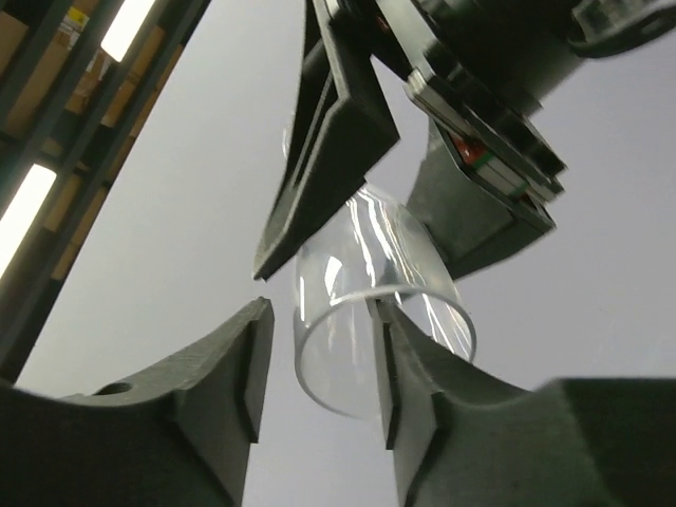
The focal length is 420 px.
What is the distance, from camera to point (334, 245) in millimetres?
162

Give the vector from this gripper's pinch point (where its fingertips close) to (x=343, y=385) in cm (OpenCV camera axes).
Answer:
(0.8, 3.3, 2.1)

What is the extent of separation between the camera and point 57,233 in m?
1.96

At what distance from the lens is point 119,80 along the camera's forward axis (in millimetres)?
2035

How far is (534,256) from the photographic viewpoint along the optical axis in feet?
2.17

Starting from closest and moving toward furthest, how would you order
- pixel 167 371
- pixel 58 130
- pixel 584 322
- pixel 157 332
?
1. pixel 167 371
2. pixel 584 322
3. pixel 157 332
4. pixel 58 130

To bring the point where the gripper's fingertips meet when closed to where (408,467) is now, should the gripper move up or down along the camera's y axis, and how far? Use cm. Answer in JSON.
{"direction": "down", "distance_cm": 3.2}

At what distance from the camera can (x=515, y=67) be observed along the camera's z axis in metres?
0.14

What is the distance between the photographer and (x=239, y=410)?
11.3 cm

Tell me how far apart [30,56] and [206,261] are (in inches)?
59.34

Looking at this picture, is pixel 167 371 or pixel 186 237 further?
pixel 186 237

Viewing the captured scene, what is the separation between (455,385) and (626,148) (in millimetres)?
745

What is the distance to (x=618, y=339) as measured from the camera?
61.3cm

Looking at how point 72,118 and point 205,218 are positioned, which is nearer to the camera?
point 205,218

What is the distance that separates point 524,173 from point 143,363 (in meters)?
0.80

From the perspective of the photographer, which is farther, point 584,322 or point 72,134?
point 72,134

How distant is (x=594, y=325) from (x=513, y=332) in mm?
116

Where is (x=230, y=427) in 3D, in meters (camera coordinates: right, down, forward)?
(-0.028, 0.043, 0.105)

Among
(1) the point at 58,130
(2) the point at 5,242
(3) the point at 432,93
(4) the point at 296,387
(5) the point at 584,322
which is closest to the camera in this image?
(3) the point at 432,93

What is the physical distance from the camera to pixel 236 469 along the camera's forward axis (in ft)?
0.36

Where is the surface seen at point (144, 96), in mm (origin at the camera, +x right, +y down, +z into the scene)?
(-1037, -852, 2156)

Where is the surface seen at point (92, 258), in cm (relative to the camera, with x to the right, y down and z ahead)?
(-51.0, -0.1, 84.0)

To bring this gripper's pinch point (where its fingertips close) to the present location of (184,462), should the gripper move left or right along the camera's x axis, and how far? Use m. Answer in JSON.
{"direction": "left", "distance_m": 0.022}

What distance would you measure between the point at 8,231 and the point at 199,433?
1.99m

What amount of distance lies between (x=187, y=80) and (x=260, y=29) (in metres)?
0.18

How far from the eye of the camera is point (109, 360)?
2.599 ft

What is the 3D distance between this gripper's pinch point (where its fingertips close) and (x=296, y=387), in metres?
0.61
